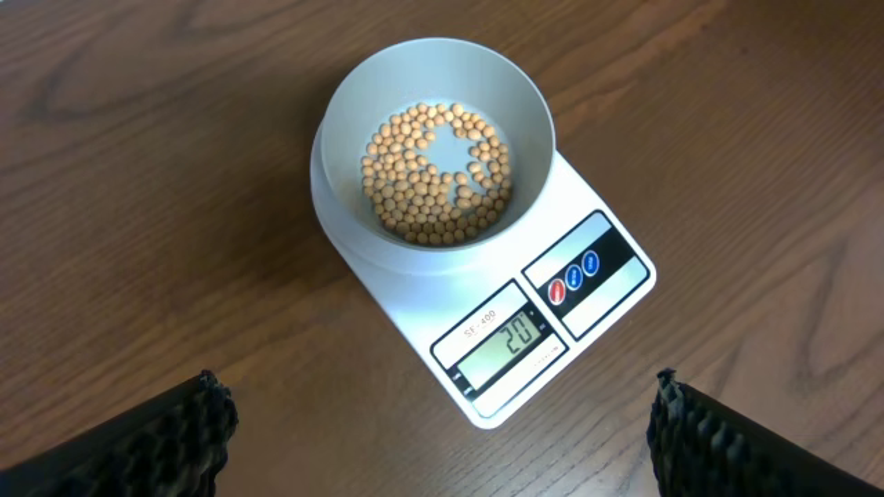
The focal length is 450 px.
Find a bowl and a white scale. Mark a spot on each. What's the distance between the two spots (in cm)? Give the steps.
Bowl: pixel (434, 71), depth ≈ 25.9 cm
White scale: pixel (499, 318), depth ≈ 27.1 cm
Gap in the image plane ≈ 15.0 cm
Depth gap = 27.1 - 25.9 = 1.2 cm
Straight-line distance = √(gap in the image plane² + depth gap²) = √(15.0² + 1.2²) = 15.0 cm
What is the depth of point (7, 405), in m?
0.267
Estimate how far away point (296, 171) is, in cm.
31.0
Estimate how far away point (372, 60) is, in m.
0.238
